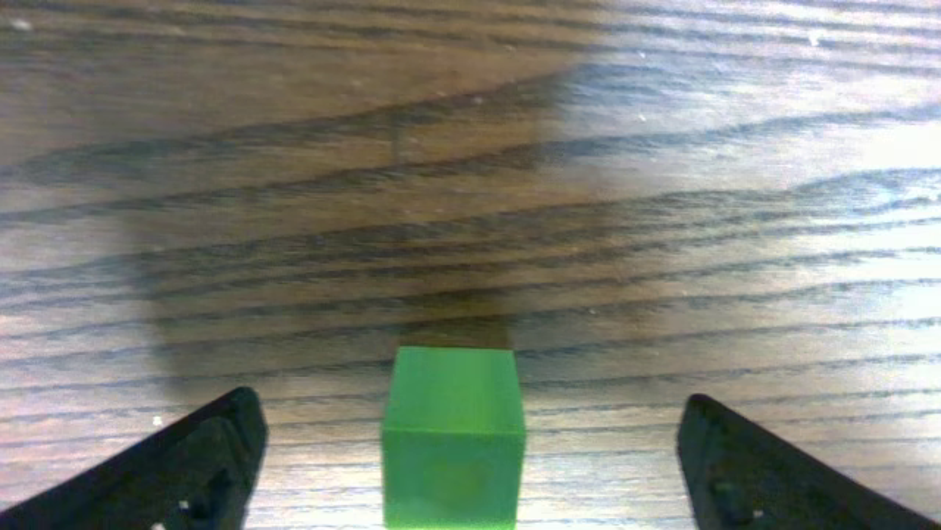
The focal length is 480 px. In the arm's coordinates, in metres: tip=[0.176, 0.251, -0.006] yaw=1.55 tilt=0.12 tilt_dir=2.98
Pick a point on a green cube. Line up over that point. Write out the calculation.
Green cube: pixel (452, 427)
Spot straight below the gripper: (469, 418)
Error right in the picture ≈ -0.004 m
Error up in the picture ≈ 0.008 m
Picture right, in the arm's axes = (cos(yaw), sin(yaw)) = (cos(1.55), sin(1.55)) = (0.021, 1.000)
Picture up, in the arm's axes = (-sin(yaw), cos(yaw)) = (-1.000, 0.021)
Move = error right · picture right + error up · picture up = -0.004 · (0.021, 1.000) + 0.008 · (-1.000, 0.021) = (-0.008, -0.004) m
Target = tip + move = (0.176, 0.251) + (-0.008, -0.004) = (0.168, 0.247) m
Distance to move = √((-0.008)² + (-0.004)²) = 0.009 m
Lined up before moving (within 0.02 m)? 0.009 < 0.02, so yes
